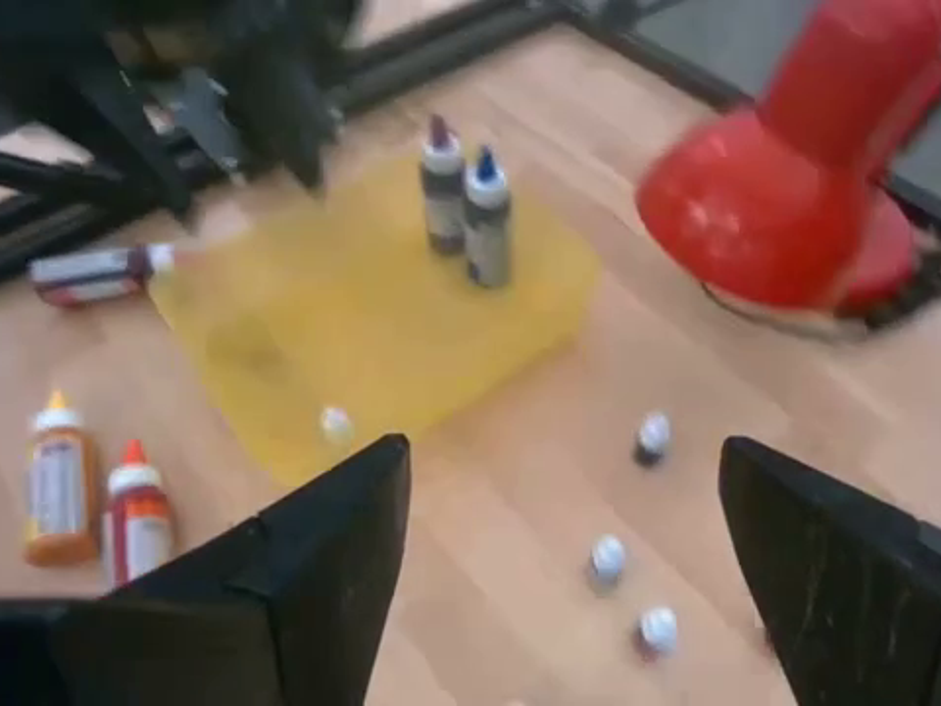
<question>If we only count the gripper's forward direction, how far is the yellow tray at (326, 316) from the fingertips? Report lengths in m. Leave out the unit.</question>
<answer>0.366</answer>
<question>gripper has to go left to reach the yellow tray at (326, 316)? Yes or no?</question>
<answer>Yes.</answer>
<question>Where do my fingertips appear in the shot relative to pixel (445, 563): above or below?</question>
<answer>Above.</answer>
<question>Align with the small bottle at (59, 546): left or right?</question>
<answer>left</answer>
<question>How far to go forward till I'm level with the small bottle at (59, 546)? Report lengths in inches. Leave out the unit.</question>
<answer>7.8</answer>
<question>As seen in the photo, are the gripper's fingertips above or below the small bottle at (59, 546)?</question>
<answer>Above.</answer>
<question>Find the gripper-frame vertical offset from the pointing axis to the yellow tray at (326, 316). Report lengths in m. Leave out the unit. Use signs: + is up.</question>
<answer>-0.091</answer>
